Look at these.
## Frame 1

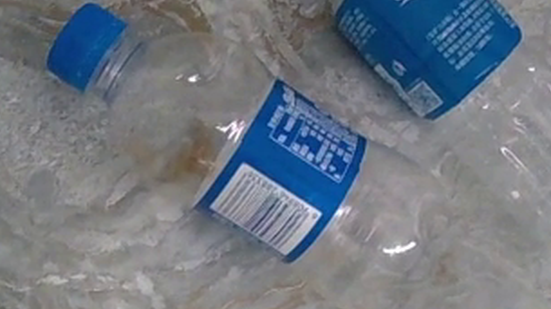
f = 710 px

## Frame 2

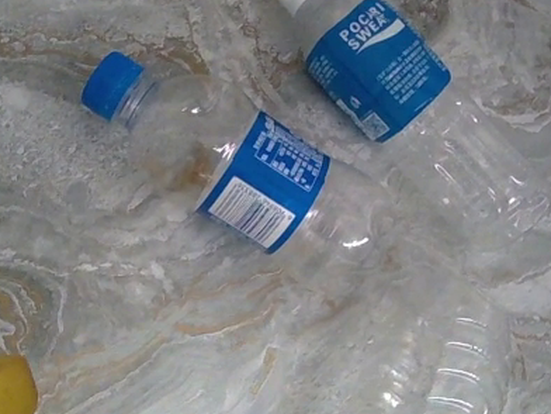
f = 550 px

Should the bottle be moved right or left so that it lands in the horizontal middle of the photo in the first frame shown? left
